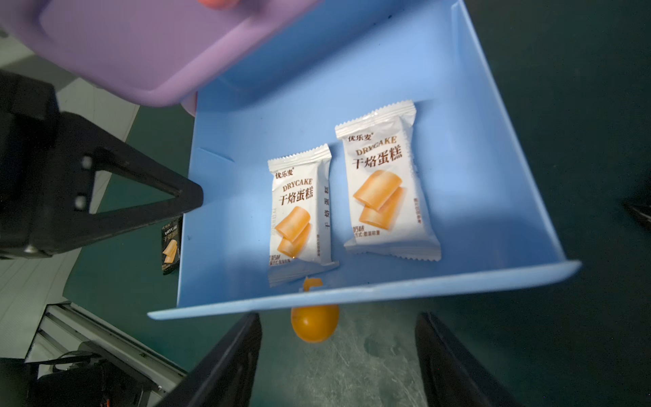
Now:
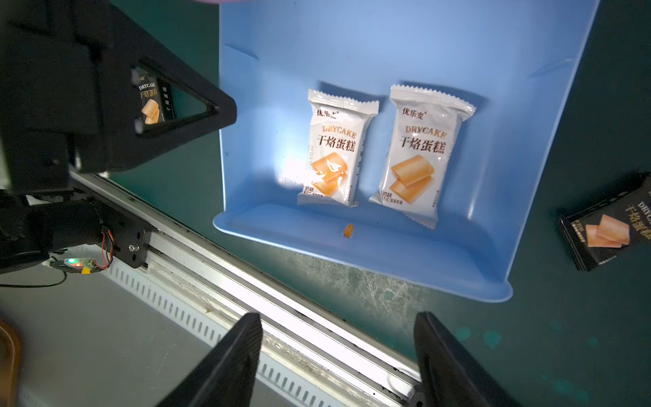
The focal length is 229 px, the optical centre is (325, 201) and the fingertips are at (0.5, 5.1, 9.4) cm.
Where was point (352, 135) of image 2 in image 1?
[309, 181]
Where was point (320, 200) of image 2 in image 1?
[292, 272]
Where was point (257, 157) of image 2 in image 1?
[227, 244]
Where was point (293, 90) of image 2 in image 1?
[260, 174]
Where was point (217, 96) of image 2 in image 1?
[182, 183]
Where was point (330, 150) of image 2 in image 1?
[292, 206]
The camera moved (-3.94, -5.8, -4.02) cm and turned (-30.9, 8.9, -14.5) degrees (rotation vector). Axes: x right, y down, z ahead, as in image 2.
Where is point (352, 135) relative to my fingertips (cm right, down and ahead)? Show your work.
Match in image 1: (309, 181)
Lens distortion: small
With the camera's turn undone = (309, 181) rotated by (30.9, -8.9, 14.5) degrees = (290, 24)
Shift in y = 24 − 135 = -111 px
Pixels from centre = 24 − 201 = -177 px
Depth = (focal length × move down − pixels from centre × move ahead) / shift = (229 × (-5.8) − (-177) × (-4.02)) / (-111) = (-1328.2 − 711.54) / (-111) = -2039.74 / (-111) = 18.4 cm
Right of the camera ≈ 2.2 cm
Down from the camera ≈ -5.0 cm
From the fingertips = (right, down, depth) − fingertips = (2.2, -5.0, 18.4) − (0.5, 5.1, 9.4) = (1.7, -10.1, 9.0) cm
Between the fingers? no
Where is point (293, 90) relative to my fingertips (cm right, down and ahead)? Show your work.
Match in image 1: (260, 174)
Lens distortion: small
With the camera's turn undone = (260, 174) rotated by (30.9, -8.9, 14.5) degrees = (225, -12)
Shift in y = -12 − 90 = -102 px
Pixels from centre = -12 − 201 = -213 px
Depth = (focal length × move down − pixels from centre × move ahead) / shift = (229 × (-5.8) − (-213) × (-4.02)) / (-102) = (-1328.2 − 856.26) / (-102) = -2184.46 / (-102) = 21.4 cm
Right of the camera ≈ -3.0 cm
Down from the camera ≈ -9.8 cm
From the fingertips = (right, down, depth) − fingertips = (-3.0, -9.8, 21.4) − (0.5, 5.1, 9.4) = (-3.5, -14.9, 12.0) cm
Between the fingers? no
